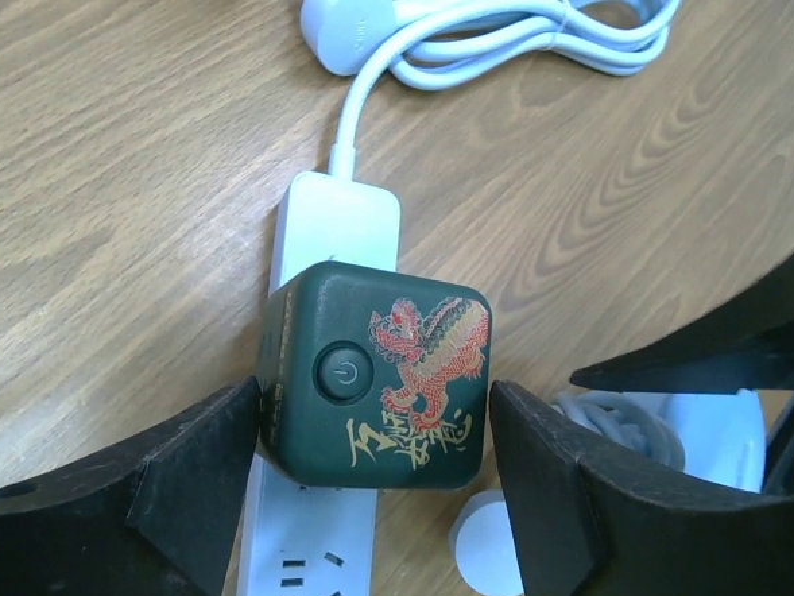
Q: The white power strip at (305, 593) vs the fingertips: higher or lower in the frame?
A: lower
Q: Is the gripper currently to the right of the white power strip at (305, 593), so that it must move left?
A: yes
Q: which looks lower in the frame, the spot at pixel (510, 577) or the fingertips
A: the spot at pixel (510, 577)
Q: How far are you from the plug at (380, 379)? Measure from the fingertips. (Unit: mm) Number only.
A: 18
